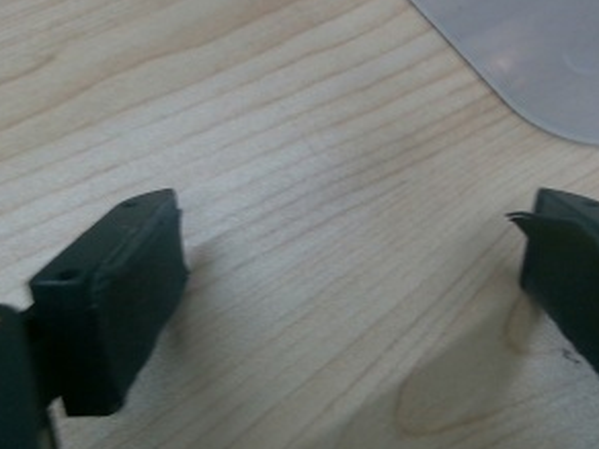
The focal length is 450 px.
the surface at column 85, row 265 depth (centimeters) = 6.6
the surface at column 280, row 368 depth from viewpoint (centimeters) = 9.8
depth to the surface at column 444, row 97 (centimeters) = 12.2
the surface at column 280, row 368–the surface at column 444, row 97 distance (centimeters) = 8.4
